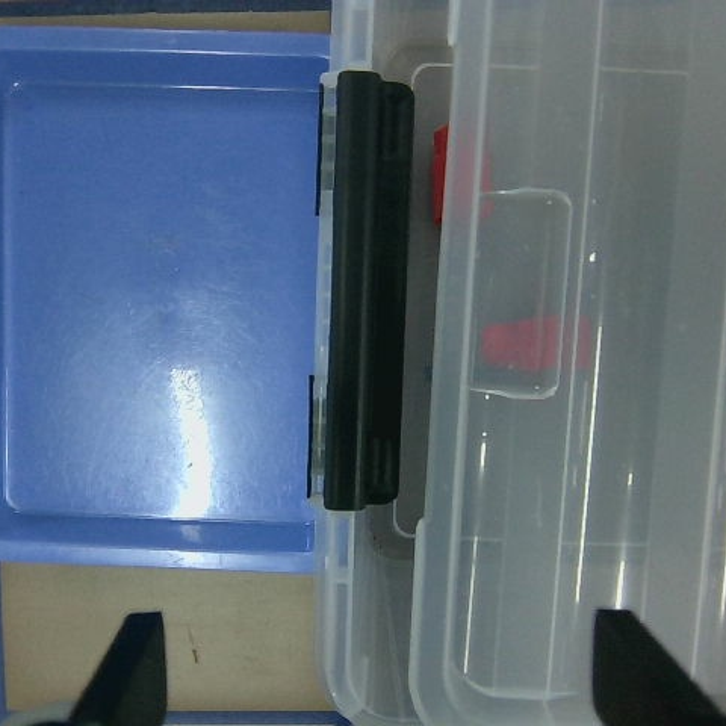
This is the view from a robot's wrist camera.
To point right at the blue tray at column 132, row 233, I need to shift 14 centimetres to the left and 11 centimetres up.
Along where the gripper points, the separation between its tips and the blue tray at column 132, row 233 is 31 centimetres.
